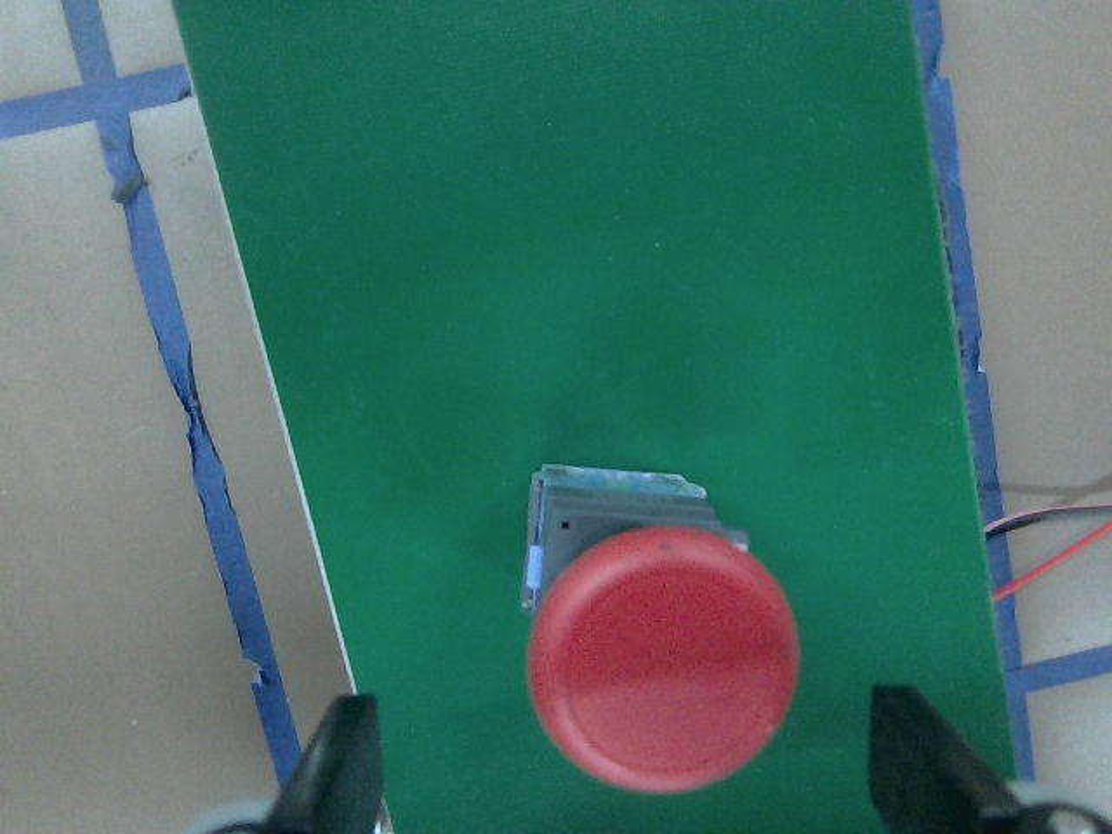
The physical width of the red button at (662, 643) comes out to 5 cm.
